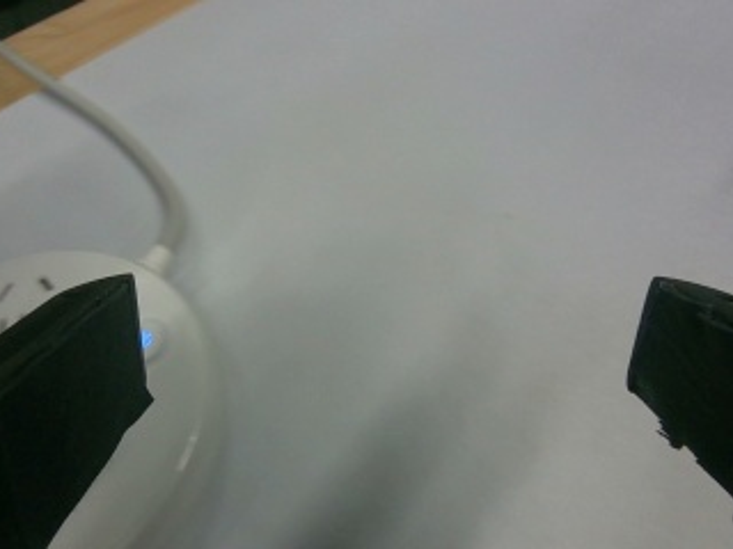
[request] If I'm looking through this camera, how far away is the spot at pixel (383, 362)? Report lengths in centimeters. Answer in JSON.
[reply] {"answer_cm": 18.7}
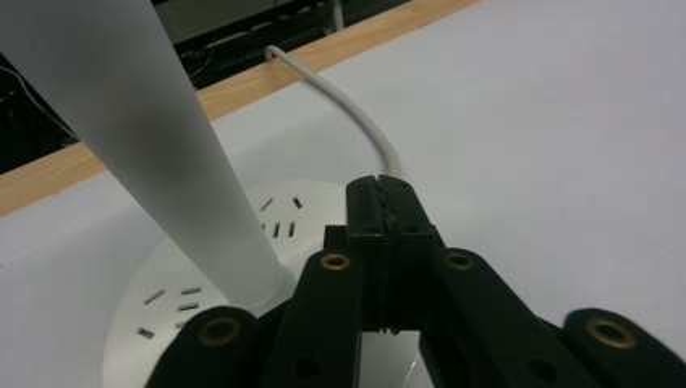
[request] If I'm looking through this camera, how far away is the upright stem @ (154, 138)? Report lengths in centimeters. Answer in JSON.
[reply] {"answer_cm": 6.6}
